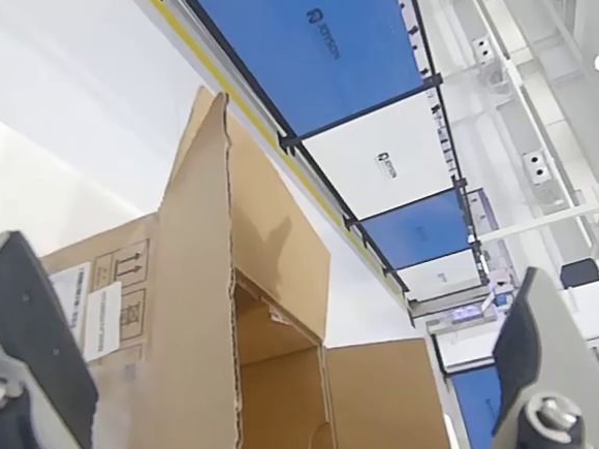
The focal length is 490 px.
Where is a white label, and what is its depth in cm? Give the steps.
Location: (103, 306)
Edge pixels: (100, 356), (104, 287)
Span in the image = √((104 − 100)² + (356 − 287)²) = 69 px
True span ≈ 4.8 cm
Distance = focal length × true span ÷ span in the image = 490 × 4.8 ÷ 69 = 34.1 cm
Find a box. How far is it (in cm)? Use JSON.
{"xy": [273, 446], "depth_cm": 54.6}
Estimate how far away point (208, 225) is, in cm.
23.6
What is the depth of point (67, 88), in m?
1.558
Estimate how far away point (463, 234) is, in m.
4.872
